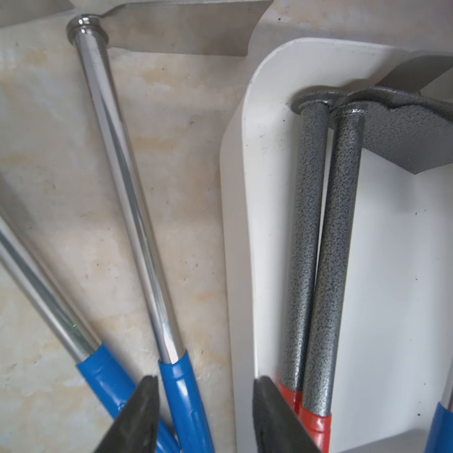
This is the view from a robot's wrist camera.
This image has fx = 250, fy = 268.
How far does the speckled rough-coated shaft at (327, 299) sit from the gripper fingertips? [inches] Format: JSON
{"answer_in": 5.8}
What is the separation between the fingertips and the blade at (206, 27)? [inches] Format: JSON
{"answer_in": 8.4}
